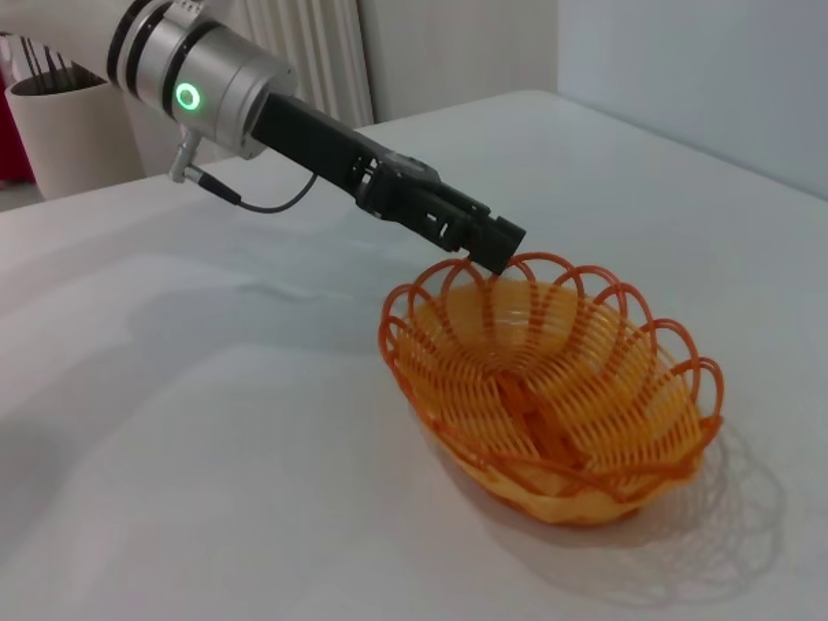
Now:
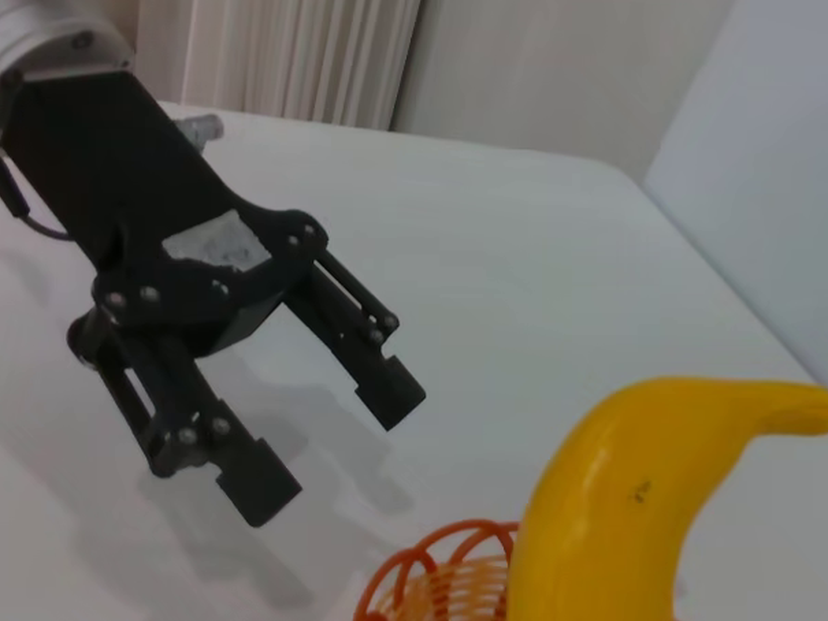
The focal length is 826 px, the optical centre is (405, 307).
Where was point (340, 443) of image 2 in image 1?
[354, 300]
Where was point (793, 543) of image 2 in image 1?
[688, 251]
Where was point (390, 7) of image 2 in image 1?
[340, 89]
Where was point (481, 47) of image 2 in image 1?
[423, 85]
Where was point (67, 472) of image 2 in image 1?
[186, 362]
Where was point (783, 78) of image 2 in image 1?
out of view
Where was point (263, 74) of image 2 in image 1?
hidden
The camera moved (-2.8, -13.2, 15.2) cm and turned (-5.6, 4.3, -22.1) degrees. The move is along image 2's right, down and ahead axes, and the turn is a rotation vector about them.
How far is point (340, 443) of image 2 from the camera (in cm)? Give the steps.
Match in image 1: (354, 300)
Lens distortion: small
With the camera's turn undone = (354, 300) rotated by (5.6, -4.3, 22.1) degrees = (314, 190)
Parallax in y = 190 - 443 = -253 px
Pixels from centre = 190 - 307 = -117 px
Depth = (focal length * move down - pixels from centre * move ahead) / parallax = (826 * (-13.2) - (-117) * 15.2) / (-253) = (-10903.2 - (-1778.4)) / (-253) = -9124.8 / (-253) = 36.1 cm
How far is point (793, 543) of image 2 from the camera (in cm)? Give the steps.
Match in image 1: (688, 251)
Lens distortion: small
With the camera's turn undone = (688, 251) rotated by (5.6, -4.3, 22.1) degrees = (638, 271)
Parallax in y = 271 - 543 = -272 px
Pixels from centre = 271 - 307 = -36 px
Depth = (focal length * move down - pixels from centre * move ahead) / parallax = (826 * (-13.2) - (-36) * 15.2) / (-272) = (-10903.2 - (-547.2)) / (-272) = -10356 / (-272) = 38.1 cm
